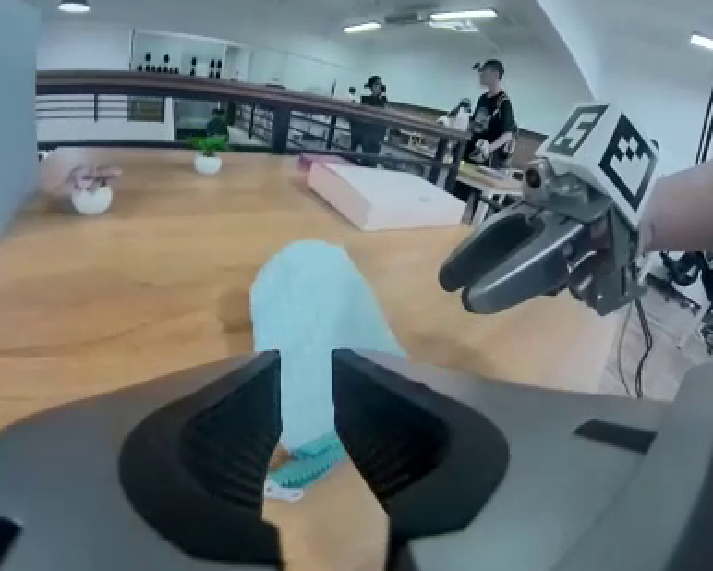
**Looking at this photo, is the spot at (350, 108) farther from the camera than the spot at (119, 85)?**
yes

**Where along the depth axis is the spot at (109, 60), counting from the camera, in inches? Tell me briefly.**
Estimated at 118.0 inches.

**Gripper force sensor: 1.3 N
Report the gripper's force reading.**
1.3 N

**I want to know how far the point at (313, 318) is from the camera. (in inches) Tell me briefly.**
9.8 inches or so.

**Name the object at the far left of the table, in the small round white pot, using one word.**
Plant

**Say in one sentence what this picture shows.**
Two grippers are held over a wooden table with a light blue item on it, in a bright indoor space with people in the background.

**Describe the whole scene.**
A gripper's dark jaws reach over a wooden table toward a light blue item with a teal edge, while a second gripper carrying a cube with black-and-white markers comes in from the right. Two small potted plants and a flat white box sit farther back on the table. Behind a railing, people stand in a bright room with white walls and ceiling lights.

